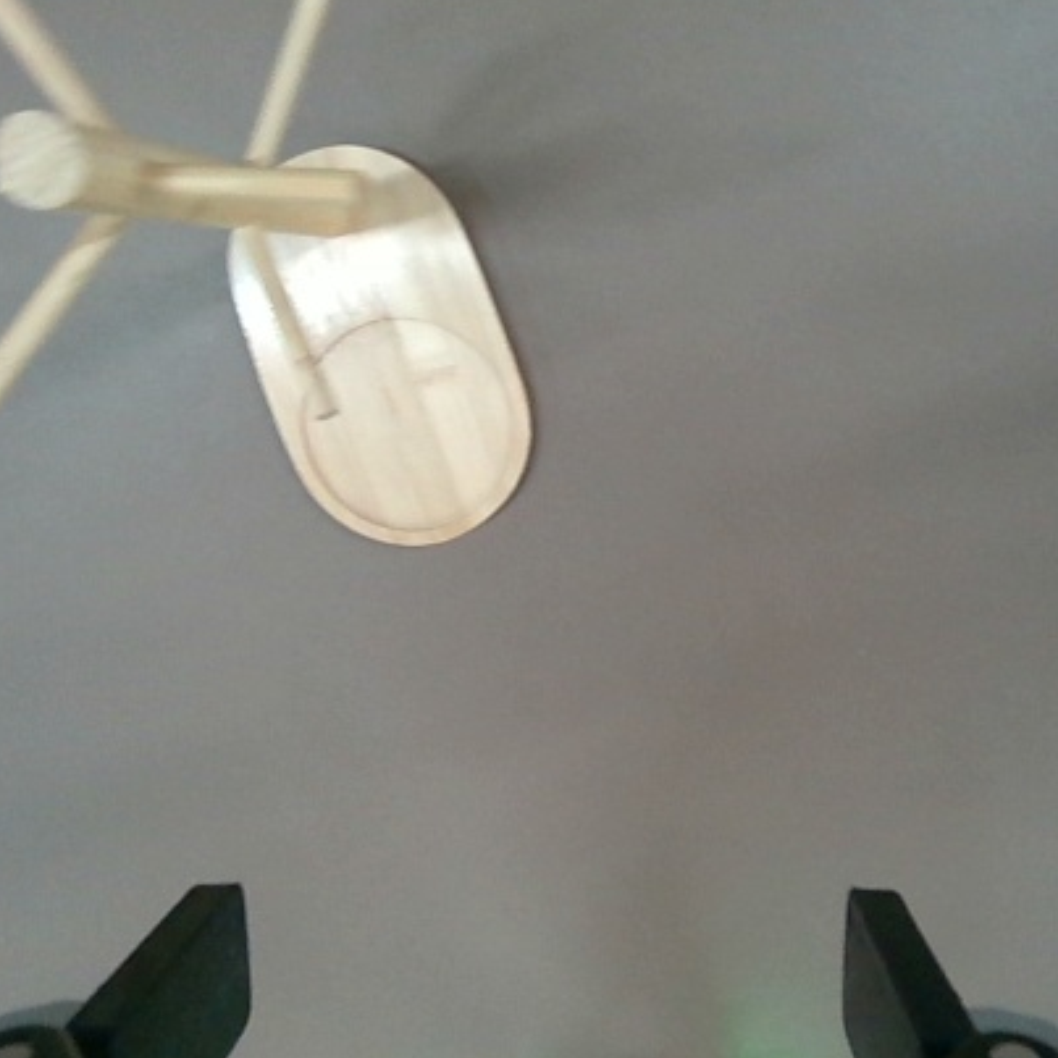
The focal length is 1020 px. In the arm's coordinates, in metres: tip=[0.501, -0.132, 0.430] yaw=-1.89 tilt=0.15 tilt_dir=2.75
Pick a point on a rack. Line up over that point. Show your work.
Rack: at (402, 410)
Where the gripper would land: (599, 491)
Offset right in the picture: about -0.108 m
Offset up in the picture: about 0.051 m
Picture right, in the arm's axes = (cos(yaw), sin(yaw)) = (cos(-1.89), sin(-1.89)) = (-0.314, -0.949)
Picture up, in the arm's axes = (-sin(yaw), cos(yaw)) = (0.949, -0.314)
Move = offset right * picture right + offset up * picture up = -0.108 * (-0.314, -0.949) + 0.051 * (0.949, -0.314) = (0.082, 0.086) m
New position = tip + move = (0.501, -0.132) + (0.082, 0.086) = (0.583, -0.046) m
Length of the move = sqrt(0.082^2 + 0.086^2) = 0.119 m
Lined up before moving (within 0.02 m)? 0.119 >= 0.02, so no
